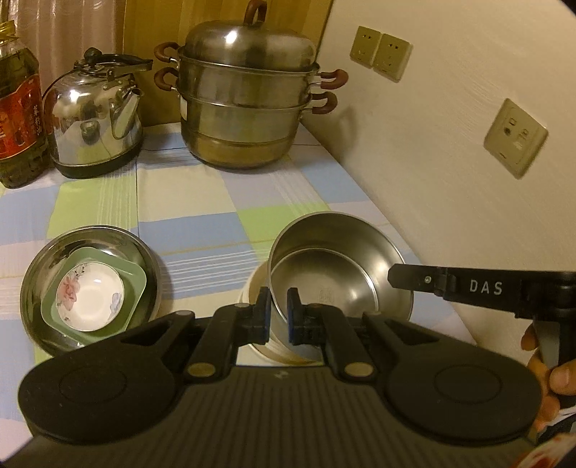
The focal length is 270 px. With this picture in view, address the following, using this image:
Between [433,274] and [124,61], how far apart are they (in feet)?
2.055

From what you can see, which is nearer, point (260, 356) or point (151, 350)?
point (151, 350)

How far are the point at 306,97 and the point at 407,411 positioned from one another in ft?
1.750

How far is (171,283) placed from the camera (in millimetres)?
338

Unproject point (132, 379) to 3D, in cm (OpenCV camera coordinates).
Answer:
(-3.6, 3.7, 5.1)

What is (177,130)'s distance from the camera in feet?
1.999

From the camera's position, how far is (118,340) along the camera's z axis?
6.6 cm

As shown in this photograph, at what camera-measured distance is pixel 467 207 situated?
0.371 m

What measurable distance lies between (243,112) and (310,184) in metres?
0.207

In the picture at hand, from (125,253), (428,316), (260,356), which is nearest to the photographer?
(260,356)

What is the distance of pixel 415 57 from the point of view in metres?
0.387

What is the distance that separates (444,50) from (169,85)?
53.3cm

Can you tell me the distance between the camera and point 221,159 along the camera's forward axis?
0.506m

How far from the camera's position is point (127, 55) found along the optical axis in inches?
16.81

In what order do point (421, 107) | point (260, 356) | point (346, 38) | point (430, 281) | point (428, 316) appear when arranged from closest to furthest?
point (430, 281) < point (260, 356) < point (428, 316) < point (421, 107) < point (346, 38)

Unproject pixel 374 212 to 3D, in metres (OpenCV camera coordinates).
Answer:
(0.197, -0.032, 0.542)

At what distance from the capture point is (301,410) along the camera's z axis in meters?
0.047

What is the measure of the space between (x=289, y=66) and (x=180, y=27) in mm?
301

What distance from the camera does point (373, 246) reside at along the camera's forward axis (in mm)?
215

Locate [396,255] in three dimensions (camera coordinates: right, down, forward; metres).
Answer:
(0.093, 0.022, 0.202)

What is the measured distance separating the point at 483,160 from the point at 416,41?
261 millimetres

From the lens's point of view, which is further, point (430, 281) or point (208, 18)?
point (208, 18)

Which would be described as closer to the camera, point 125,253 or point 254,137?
point 125,253
